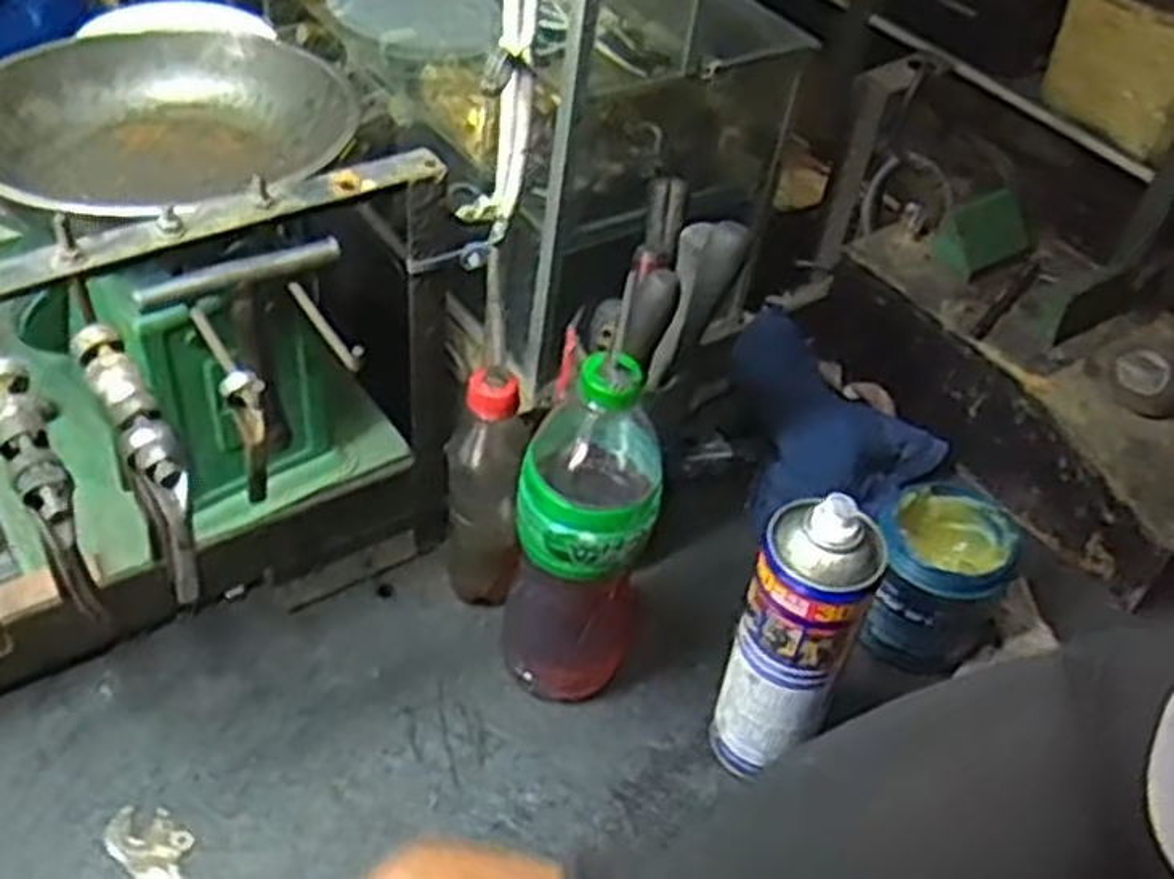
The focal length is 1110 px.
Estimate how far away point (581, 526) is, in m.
0.61
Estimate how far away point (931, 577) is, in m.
0.73
